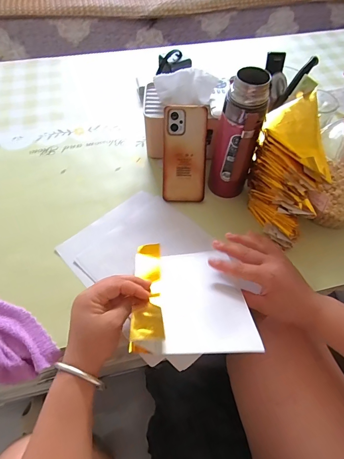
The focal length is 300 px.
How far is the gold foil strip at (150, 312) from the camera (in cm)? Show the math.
Edge pixels: (146, 244), (146, 353)
Real span parallel to the image plane ≈ 14.3 cm
Span in pixels = 353 − 244 = 109 px
Depth = focal length × real span / span in pixels = 300 × 14.3 / 109 = 39.4 cm
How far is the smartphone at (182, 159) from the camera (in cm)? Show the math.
Edge pixels: (186, 105), (183, 201)
Real span parallel to the image plane ≈ 16.9 cm
Span in pixels = √((186 − 183)² + (201 − 105)²) = 96 px
Depth = focal length × real span / span in pixels = 300 × 16.9 / 96 = 52.8 cm
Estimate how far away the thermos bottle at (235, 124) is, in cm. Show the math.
Edge pixels: (257, 67), (221, 197)
Real span parallel to the image plane ≈ 21.2 cm
Span in pixels = √((257 − 221)² + (197 − 67)²) = 135 px
Depth = focal length × real span / span in pixels = 300 × 21.2 / 135 = 47.1 cm
